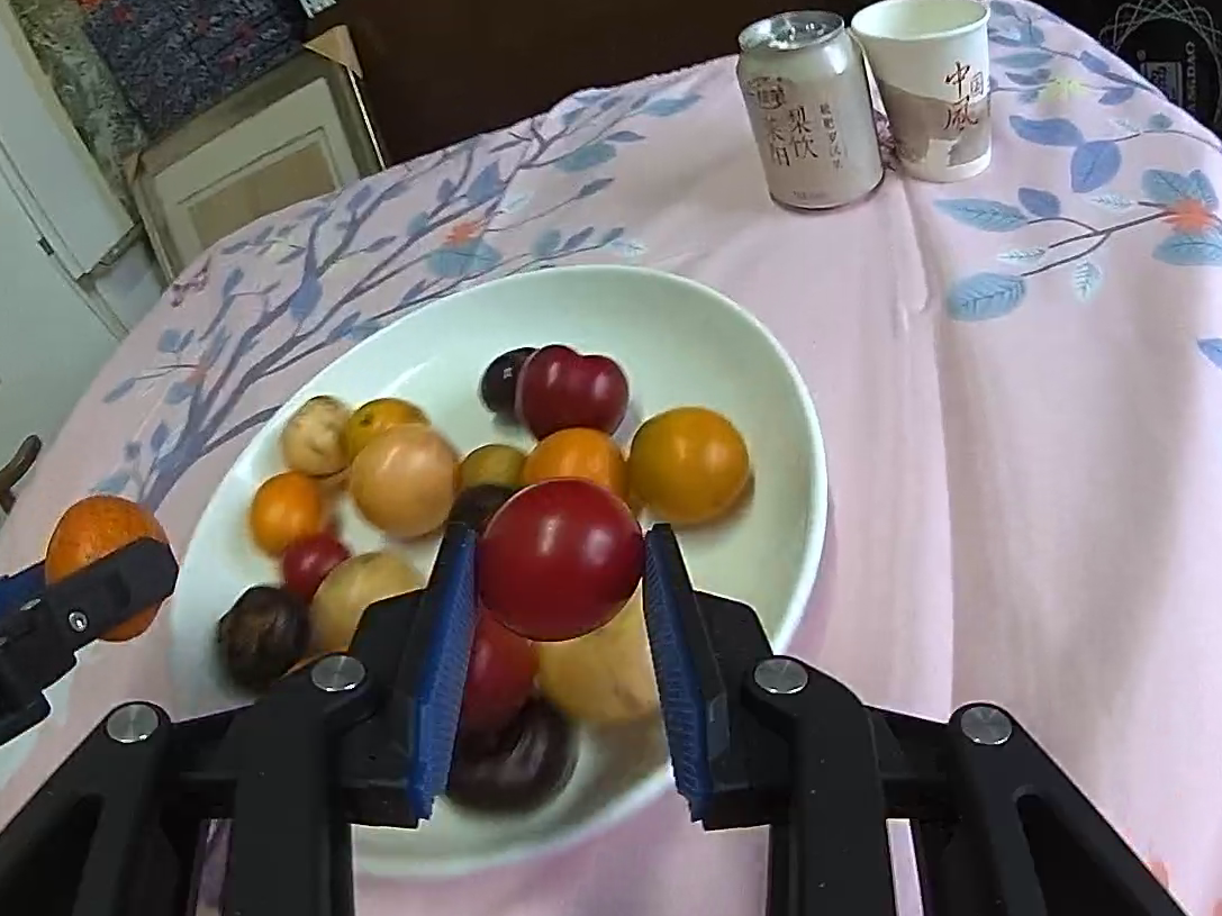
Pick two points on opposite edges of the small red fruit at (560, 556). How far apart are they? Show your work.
Actual span ≈ 3.1 cm
Endpoints: (560, 478), (560, 643)
Span in pixels = 643 − 478 = 165 px
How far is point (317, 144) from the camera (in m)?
1.164
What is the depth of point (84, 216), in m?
1.247
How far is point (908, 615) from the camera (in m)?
0.174
